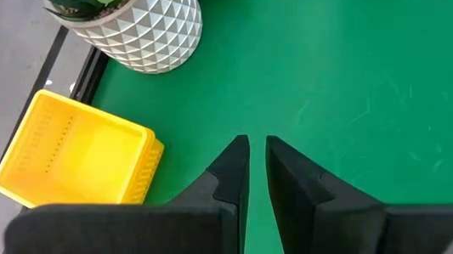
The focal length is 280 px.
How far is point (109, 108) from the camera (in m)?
0.367
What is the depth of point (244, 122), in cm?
31.8
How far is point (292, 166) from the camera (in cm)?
7.8
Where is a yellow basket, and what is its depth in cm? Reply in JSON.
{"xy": [82, 157], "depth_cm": 34.1}
